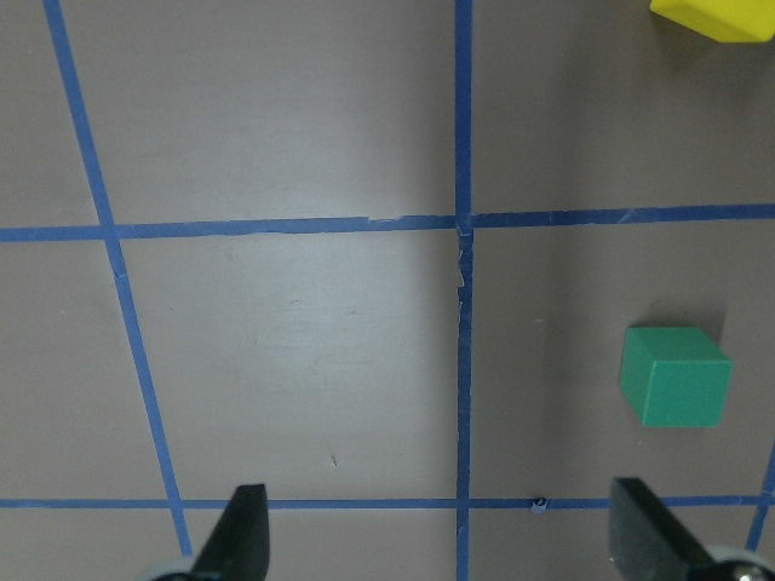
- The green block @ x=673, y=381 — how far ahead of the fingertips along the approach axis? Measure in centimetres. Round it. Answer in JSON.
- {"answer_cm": 19}
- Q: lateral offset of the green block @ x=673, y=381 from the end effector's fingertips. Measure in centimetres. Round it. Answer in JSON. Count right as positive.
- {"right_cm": 16}
